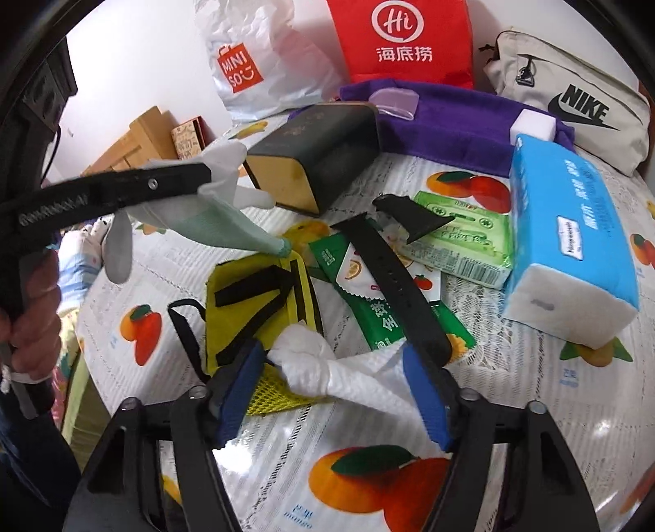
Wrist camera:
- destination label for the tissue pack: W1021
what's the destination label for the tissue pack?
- it's W1021
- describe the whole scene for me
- a messy table with a fruit and newsprint style cover is crowded with bags, packets, tissues and fabric items. black gripper arms with blue pads reach in from the bottom, and a person's hand is visible on the left.
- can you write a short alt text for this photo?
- a black gripper reaches over a cluttered table covered with a fruit-print cloth.
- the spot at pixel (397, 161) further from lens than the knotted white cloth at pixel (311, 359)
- yes
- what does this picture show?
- it shows a gripper's view of a cluttered tabletop with a yellow and black pouch, a blue and white tissue pack, green packets and several bags.
